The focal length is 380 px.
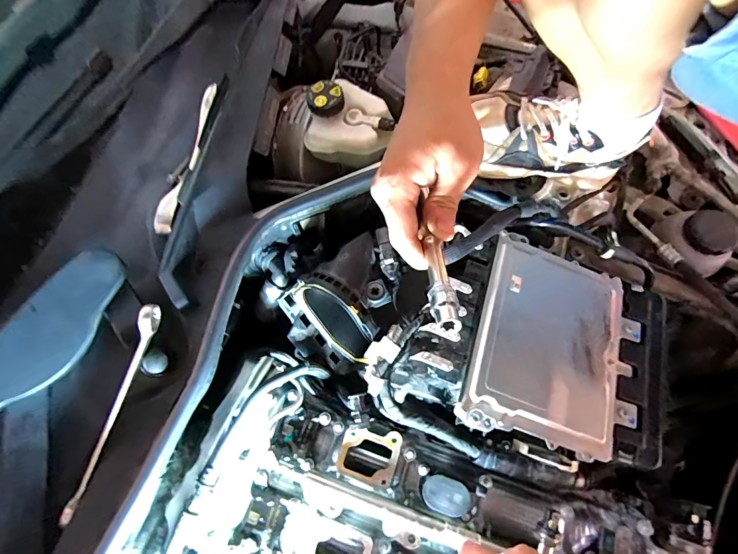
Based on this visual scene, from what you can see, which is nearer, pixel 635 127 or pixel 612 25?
pixel 612 25

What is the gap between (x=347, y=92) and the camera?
20.71 inches

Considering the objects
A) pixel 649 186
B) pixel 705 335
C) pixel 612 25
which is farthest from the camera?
pixel 705 335

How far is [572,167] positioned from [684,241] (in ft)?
0.983

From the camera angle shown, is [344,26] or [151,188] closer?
[151,188]

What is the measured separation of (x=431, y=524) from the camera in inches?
15.56

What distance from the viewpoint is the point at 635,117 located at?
1.294ft

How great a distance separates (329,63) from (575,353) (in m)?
0.739

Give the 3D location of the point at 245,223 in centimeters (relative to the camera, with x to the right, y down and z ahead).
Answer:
(-14.7, -6.4, 45.1)

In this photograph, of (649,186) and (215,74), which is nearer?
(215,74)

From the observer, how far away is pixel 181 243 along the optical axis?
15.98 inches

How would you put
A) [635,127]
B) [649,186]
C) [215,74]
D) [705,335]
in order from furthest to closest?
[705,335], [649,186], [215,74], [635,127]

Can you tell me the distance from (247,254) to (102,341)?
0.527 feet

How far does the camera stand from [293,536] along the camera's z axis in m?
0.425

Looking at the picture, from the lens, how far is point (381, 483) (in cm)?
43.4

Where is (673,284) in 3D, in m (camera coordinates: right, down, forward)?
(0.475, 0.011, 0.589)

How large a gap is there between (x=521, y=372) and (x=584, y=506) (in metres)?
0.199

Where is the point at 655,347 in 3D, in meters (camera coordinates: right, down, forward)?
(0.342, 0.083, 0.451)

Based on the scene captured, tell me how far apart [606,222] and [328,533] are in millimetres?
524

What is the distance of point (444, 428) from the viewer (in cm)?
42.3

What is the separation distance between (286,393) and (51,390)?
23.2 centimetres

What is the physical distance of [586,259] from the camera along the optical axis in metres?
0.564

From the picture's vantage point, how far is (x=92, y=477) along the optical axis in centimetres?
35.4
